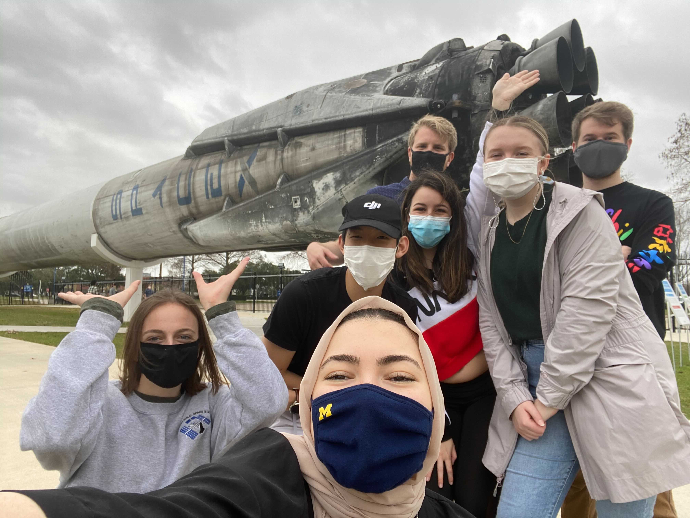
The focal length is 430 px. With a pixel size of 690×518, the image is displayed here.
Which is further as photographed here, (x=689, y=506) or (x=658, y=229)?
(x=689, y=506)

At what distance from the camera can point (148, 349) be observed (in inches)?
71.2

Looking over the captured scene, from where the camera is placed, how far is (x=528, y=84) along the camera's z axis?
2.50 meters

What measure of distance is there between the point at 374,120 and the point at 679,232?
21.0 metres

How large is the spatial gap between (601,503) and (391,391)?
4.10ft

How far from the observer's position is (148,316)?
1883 mm

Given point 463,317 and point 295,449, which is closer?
point 295,449

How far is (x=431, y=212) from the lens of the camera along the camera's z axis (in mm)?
2191

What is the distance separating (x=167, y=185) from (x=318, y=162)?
4674mm

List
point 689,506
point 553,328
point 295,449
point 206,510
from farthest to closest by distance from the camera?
point 689,506, point 553,328, point 295,449, point 206,510

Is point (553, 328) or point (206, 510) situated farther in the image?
point (553, 328)

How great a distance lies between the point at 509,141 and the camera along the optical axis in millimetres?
2014

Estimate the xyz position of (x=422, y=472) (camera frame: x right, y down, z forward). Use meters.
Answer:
(0.19, 0.53, 1.07)

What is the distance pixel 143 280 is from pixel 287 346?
27359mm

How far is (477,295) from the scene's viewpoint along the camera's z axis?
6.72 ft

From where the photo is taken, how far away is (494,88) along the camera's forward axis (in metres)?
2.61

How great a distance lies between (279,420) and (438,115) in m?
5.28

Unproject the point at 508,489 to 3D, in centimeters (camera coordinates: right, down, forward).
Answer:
(64, 91, 171)

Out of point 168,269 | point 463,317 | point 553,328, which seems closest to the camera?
point 553,328

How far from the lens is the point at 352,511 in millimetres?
1022

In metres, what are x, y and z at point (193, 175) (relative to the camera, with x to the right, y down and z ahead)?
(-3.40, -1.87, 9.72)

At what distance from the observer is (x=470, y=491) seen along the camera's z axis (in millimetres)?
1838

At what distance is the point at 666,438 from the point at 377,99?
20.6ft
